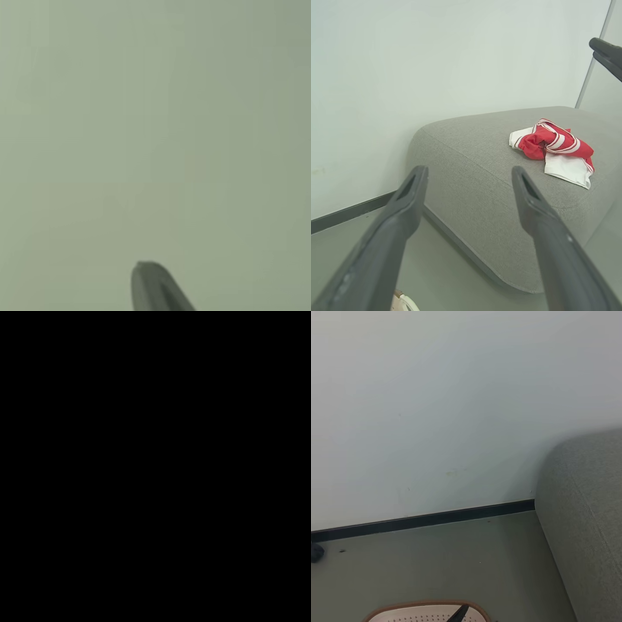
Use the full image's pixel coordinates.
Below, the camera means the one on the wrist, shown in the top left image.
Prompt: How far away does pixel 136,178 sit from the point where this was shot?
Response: 59.8 centimetres

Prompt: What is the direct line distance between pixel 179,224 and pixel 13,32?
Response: 28.0 centimetres

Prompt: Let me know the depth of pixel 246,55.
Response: 58.8 centimetres

